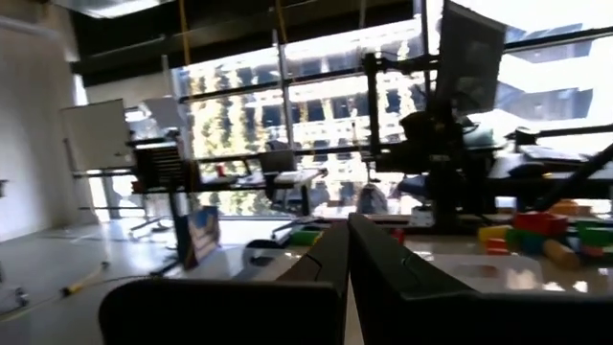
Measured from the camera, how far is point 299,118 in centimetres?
342.5

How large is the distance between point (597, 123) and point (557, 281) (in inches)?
137.65

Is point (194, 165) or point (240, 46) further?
point (240, 46)

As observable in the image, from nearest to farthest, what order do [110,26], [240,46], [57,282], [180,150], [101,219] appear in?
[180,150] → [57,282] → [240,46] → [110,26] → [101,219]

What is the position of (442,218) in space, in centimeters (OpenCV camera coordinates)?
(31.8, 10.0, 73.6)

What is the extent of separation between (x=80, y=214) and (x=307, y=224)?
182.80 inches

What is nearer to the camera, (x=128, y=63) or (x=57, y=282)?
(x=57, y=282)

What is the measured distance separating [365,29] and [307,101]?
3.087ft

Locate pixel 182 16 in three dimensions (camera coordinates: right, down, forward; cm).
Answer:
(-147.2, -184.7, 357.1)

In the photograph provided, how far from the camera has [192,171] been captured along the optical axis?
2423 millimetres

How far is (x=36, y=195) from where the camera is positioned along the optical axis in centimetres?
393.8

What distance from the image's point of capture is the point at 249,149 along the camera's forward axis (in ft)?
11.75

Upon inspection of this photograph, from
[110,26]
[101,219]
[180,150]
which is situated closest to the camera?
[180,150]

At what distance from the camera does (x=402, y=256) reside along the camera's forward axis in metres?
0.07

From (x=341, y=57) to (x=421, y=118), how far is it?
9.500ft

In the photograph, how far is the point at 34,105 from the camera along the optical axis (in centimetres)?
387.4

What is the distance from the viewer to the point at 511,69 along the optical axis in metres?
3.05

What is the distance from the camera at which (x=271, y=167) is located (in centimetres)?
247.7

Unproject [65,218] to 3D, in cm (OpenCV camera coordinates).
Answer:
(-333.7, 58.9, 420.2)

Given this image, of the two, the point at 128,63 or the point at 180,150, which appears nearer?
the point at 180,150

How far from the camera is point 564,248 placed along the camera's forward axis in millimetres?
521

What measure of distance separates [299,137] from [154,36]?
7.078 ft

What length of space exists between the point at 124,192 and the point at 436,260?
4.48 meters
